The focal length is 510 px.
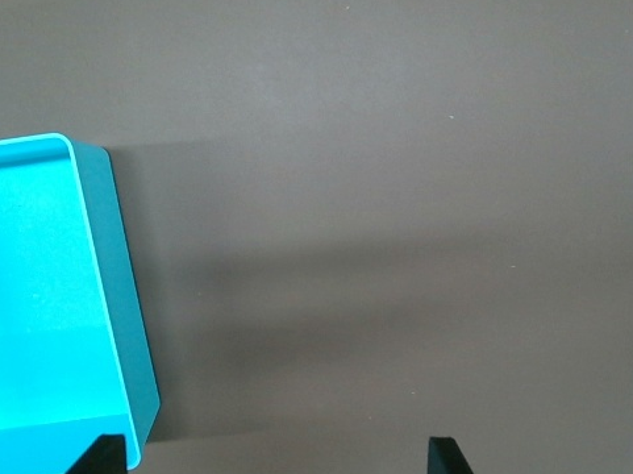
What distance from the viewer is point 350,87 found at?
1.726 feet

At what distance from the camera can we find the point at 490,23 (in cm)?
51.8

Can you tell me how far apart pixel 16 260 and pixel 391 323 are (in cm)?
41.7

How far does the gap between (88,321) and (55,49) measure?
28.8 cm

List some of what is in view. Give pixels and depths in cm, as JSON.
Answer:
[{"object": "turquoise bin", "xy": [130, 324], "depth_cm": 51.9}]

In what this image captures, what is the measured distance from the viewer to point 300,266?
0.56 m

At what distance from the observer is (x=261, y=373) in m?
0.58

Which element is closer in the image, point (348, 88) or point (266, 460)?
point (348, 88)

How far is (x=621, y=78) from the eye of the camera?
1.737 ft

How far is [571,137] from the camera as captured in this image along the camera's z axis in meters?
0.54

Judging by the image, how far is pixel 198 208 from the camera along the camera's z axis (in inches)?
21.38

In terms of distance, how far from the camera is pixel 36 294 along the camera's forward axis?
55.4 centimetres

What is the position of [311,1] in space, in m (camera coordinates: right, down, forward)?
(-0.005, -0.233, 0.512)

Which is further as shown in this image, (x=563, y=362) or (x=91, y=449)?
(x=563, y=362)

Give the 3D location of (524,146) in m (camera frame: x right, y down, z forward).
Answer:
(0.219, -0.095, 0.539)

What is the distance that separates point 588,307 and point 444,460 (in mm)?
517

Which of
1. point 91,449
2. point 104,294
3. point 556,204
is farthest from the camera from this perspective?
point 556,204

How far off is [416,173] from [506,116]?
109 mm
